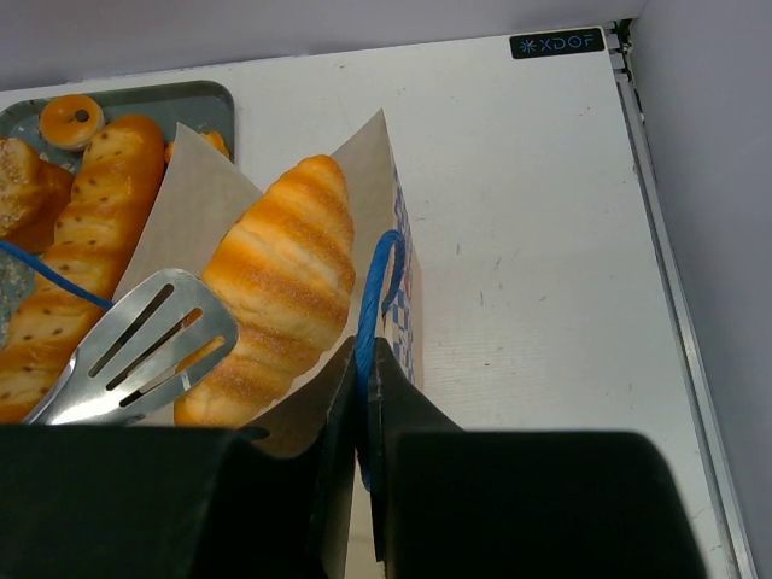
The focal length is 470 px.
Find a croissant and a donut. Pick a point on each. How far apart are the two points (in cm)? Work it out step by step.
Croissant: at (280, 270), depth ≈ 18.9 cm
Donut: at (74, 117), depth ≈ 54.5 cm
Difference across the image ≈ 37.9 cm
Depth difference = 54.5 - 18.9 = 35.6 cm
Distance = √(difference across the image² + depth difference²) = √(37.9² + 35.6²) = 52.0 cm
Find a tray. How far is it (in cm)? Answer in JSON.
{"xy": [199, 105], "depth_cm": 57.4}
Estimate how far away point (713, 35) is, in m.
0.453
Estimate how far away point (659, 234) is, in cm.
51.3
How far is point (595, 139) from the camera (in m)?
0.534
